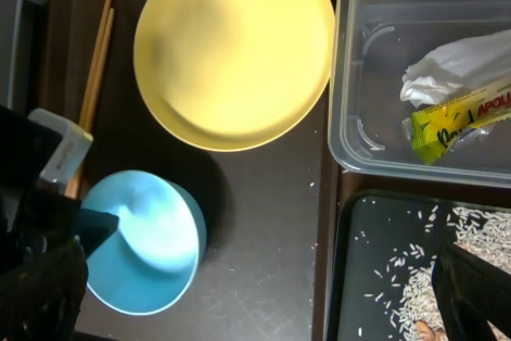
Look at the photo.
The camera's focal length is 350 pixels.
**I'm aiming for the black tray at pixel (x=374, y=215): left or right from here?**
right

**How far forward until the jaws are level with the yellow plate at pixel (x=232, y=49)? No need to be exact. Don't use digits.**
ten inches

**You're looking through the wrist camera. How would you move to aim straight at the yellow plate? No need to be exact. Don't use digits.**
left one inch and up one inch

